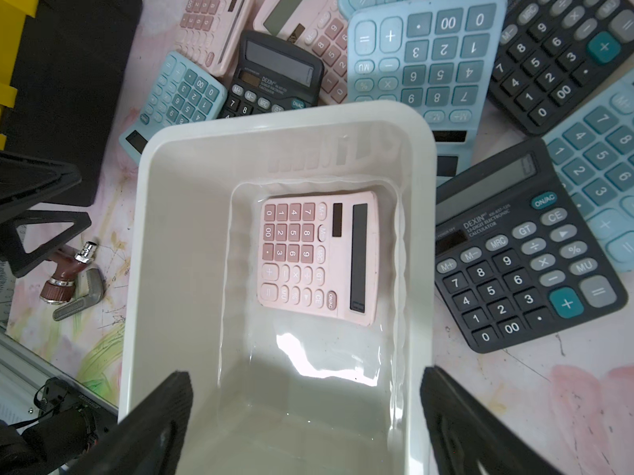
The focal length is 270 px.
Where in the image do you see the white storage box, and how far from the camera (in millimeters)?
(280, 119), 172 millimeters

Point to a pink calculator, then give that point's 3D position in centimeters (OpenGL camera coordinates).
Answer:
(317, 254), at (0.0, -1.6, -28.4)

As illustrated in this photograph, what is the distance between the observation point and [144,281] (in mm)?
201

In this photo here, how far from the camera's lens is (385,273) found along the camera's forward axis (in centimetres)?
29.0

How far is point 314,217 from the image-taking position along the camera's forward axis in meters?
0.289

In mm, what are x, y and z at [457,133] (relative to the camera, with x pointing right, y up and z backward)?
(131, 91, -255)

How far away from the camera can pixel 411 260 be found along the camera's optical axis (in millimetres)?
146

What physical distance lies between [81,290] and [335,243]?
437 mm

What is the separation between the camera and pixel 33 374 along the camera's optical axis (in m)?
0.441

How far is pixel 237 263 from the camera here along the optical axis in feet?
1.011

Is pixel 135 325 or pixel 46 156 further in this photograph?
pixel 46 156

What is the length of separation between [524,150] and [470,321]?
5.53 inches

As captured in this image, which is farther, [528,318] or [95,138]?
[95,138]

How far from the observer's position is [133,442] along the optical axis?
0.064 metres

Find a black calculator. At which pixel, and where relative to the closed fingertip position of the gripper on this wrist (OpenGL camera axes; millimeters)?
[524,254], offset (178, 36, -138)

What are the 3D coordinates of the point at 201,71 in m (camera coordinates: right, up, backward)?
(-0.149, 0.199, -0.331)

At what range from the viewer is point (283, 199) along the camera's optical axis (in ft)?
1.005

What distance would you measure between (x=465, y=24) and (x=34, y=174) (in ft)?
1.187

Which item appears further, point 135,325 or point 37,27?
point 37,27

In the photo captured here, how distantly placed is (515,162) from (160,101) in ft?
1.349
